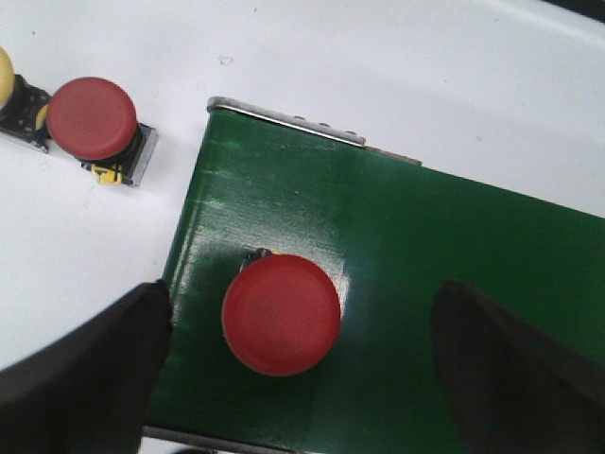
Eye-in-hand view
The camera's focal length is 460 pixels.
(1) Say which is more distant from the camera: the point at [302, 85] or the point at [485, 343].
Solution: the point at [302, 85]
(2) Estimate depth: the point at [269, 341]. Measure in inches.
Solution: approximately 6.1 inches
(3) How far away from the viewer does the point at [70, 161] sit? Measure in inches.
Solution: approximately 11.0 inches
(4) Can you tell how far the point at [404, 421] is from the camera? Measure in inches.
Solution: approximately 8.8 inches
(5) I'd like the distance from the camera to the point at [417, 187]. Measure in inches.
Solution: approximately 9.4 inches
